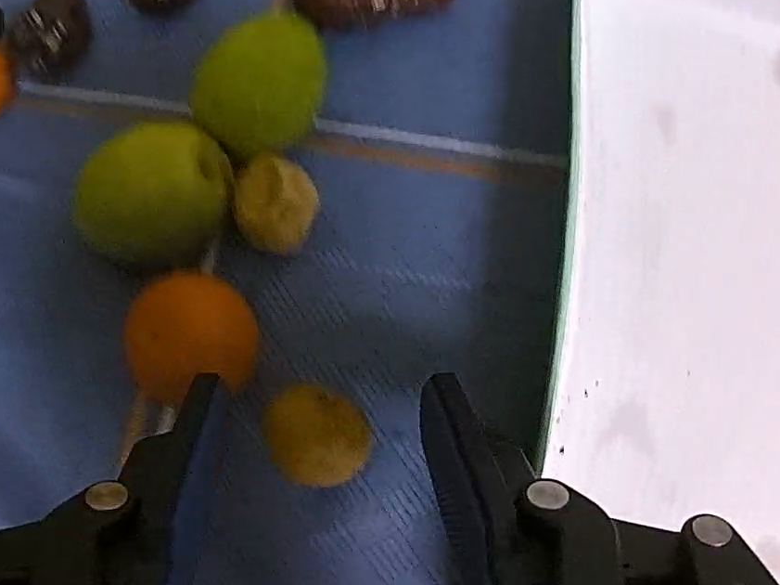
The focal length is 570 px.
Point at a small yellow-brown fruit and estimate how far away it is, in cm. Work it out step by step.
Pixel: (316, 433)
Endpoints: (262, 435), (373, 435)
Size in pixels = 373 - 262 = 111 px
Physical size ~ 2.6 cm
Distance from the camera = focal length * physical size / size in pixels = 570 * 2.6 / 111 = 13.4 cm
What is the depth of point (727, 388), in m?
0.12
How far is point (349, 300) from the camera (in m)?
0.15
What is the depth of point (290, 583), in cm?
12.9
